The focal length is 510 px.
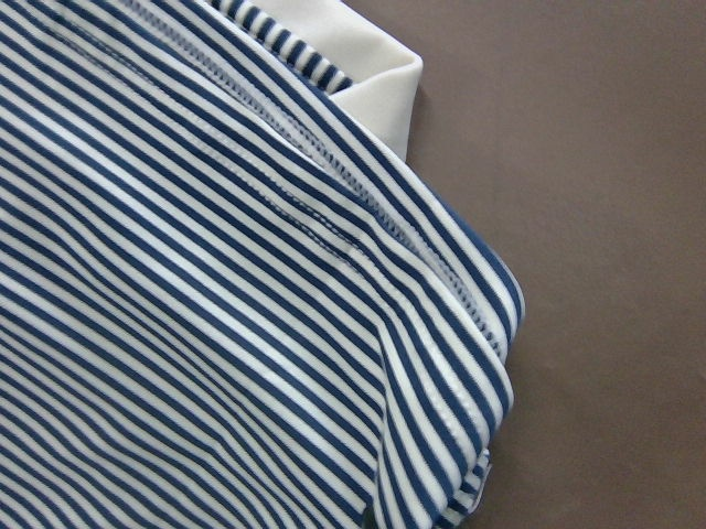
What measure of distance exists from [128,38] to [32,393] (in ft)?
0.444

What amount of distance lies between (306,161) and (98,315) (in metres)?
0.094

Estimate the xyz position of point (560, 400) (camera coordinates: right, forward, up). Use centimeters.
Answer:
(7.4, 18.4, -5.0)

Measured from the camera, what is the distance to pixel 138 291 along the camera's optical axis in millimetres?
177

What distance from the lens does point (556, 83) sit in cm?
18.3

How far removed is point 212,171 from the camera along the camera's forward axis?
18.1 cm

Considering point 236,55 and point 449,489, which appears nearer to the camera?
point 449,489

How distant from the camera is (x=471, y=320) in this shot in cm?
15.4

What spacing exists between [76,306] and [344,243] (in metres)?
0.100

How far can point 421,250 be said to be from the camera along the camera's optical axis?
16.6 centimetres

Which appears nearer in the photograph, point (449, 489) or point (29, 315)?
point (449, 489)

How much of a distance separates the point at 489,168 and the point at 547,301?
2.06 inches

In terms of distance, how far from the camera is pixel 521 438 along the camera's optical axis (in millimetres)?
184

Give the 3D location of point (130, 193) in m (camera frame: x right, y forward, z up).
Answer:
(-0.079, 0.179, 0.024)

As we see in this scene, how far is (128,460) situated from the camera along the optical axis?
18.6 cm

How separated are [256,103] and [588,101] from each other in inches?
4.68

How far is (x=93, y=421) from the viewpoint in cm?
18.5

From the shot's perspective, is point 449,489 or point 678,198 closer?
point 449,489

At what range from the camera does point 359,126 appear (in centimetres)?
17.3

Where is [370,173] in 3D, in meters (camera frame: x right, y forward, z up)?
(0.005, 0.172, 0.030)

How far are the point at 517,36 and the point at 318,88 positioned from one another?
0.074 meters
